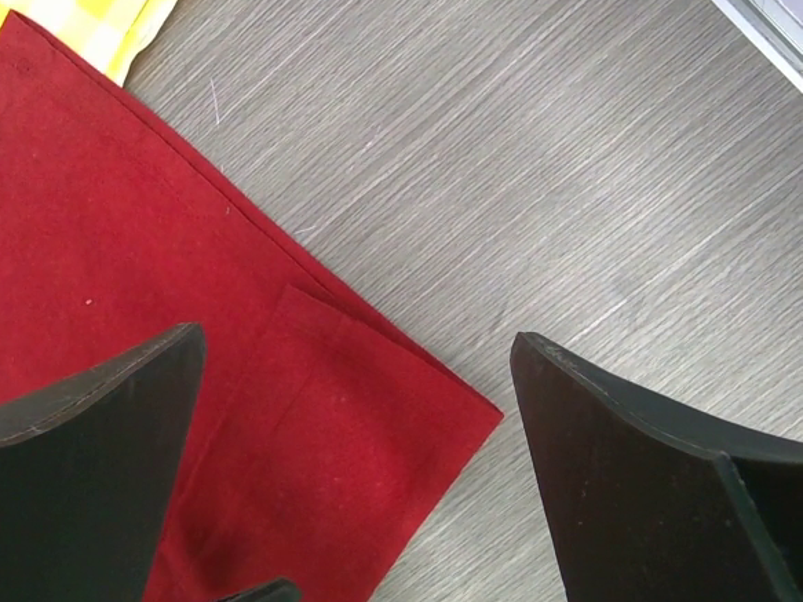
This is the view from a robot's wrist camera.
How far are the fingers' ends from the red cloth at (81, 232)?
That's about 24.7 cm.
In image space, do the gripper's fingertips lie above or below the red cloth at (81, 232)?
In the picture, the gripper's fingertips are below the red cloth at (81, 232).
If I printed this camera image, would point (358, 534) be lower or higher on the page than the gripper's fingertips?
Point (358, 534) is lower in the camera image.
